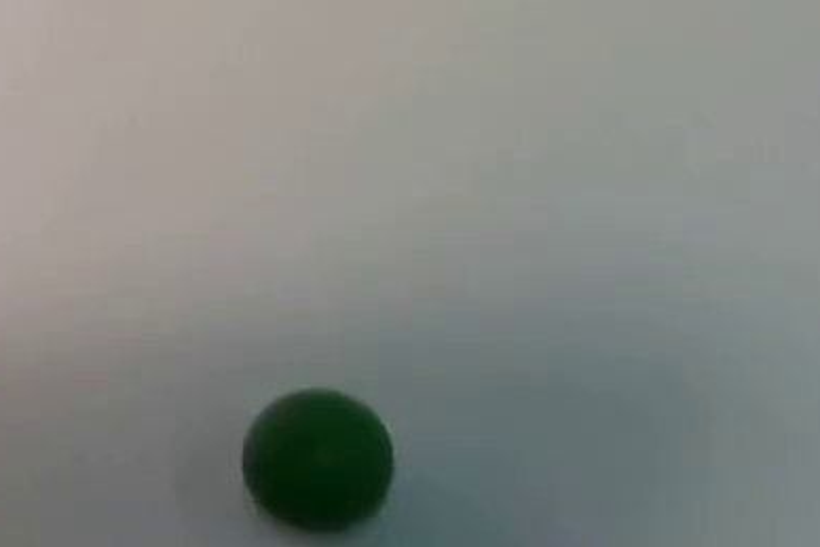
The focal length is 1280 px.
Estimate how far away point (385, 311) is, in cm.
44.7
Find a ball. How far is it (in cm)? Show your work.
Location: (315, 450)
Edges: (241, 460), (392, 460)
Size in pixels = 392 - 241 = 151 px
Physical size: about 4.4 cm
Distance = focal length * physical size / size in pixels = 1280 * 4.4 / 151 = 37.3 cm
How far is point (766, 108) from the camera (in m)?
0.494
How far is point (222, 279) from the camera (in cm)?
45.5
